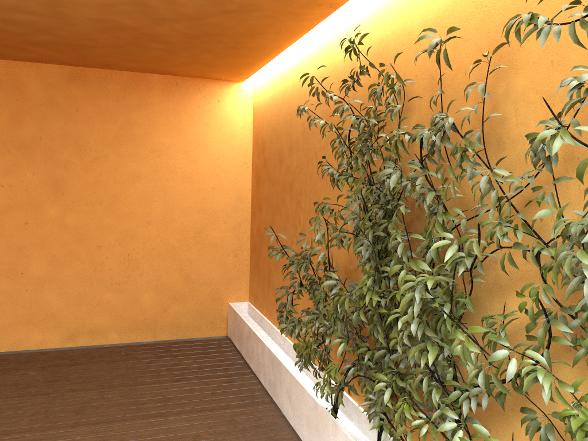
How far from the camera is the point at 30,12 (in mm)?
3619

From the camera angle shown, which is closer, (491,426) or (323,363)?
(491,426)

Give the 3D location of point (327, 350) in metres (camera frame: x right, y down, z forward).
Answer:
(0.21, 0.82, 3.20)

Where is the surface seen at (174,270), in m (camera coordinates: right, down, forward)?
(-1.37, 0.57, 5.84)

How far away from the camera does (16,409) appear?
3.99 metres

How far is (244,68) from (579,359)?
4344 mm

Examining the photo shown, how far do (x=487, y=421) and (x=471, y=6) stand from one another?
183 cm

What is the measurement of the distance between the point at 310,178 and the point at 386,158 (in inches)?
70.2

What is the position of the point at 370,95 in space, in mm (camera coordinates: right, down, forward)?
(406, -665, 2699)

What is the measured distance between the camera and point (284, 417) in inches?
157

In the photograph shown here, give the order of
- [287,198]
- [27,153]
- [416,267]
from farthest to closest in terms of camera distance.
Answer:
[27,153], [287,198], [416,267]

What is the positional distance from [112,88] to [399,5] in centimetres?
365

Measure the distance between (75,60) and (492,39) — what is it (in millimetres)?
4274

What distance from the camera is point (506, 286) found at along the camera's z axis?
6.82 ft

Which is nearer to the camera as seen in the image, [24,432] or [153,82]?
[24,432]

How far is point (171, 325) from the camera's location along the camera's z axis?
5876 millimetres

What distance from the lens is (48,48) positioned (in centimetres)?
463

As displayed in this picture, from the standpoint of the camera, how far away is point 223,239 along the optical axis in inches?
236

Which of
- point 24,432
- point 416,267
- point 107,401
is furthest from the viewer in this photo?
point 107,401

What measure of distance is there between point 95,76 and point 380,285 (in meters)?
4.29

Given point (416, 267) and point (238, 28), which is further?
point (238, 28)

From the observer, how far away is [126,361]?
5.11 metres

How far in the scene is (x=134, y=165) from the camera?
18.4 ft
